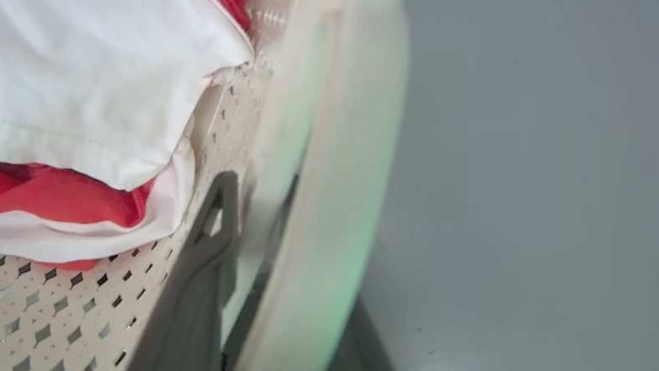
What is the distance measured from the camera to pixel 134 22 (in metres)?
0.15

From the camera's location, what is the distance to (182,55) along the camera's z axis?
0.15 m

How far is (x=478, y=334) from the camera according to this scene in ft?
1.28

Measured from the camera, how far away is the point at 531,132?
1.196 ft

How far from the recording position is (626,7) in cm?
44.0

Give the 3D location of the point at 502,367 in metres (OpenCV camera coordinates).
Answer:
(0.149, 0.158, 0.397)

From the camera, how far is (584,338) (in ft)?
1.34

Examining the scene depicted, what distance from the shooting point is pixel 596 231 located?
0.39 m

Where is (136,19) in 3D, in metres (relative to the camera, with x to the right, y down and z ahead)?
(-0.074, -0.065, 0.146)

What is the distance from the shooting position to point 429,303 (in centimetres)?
38.2

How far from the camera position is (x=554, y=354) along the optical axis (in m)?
0.41

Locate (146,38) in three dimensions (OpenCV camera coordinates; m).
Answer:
(-0.072, -0.058, 0.150)
